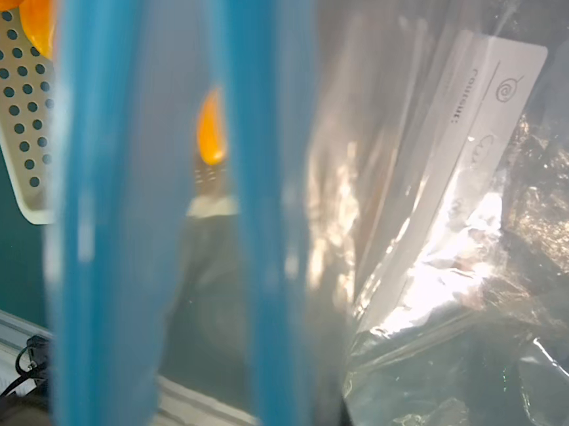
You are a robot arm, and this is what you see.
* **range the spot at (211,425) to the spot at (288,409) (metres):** 0.44
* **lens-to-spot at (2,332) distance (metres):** 0.65
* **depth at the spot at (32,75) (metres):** 0.36
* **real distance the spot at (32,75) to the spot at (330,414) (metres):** 0.38
